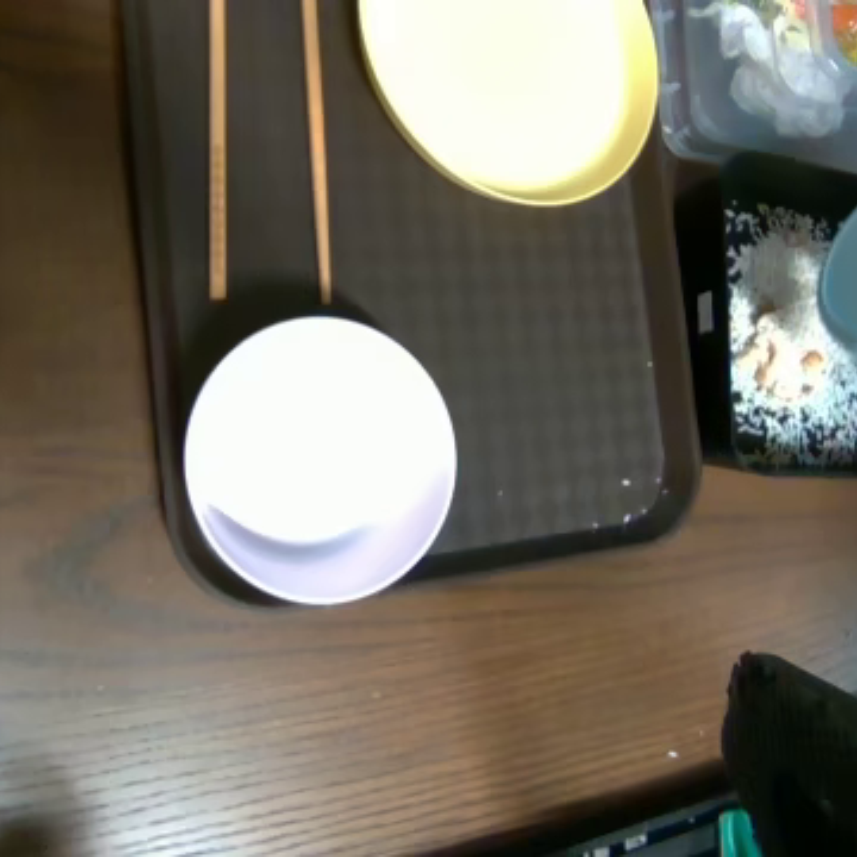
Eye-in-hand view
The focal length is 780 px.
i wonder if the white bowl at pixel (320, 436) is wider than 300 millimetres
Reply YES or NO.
NO
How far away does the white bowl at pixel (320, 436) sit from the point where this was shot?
About 364 millimetres
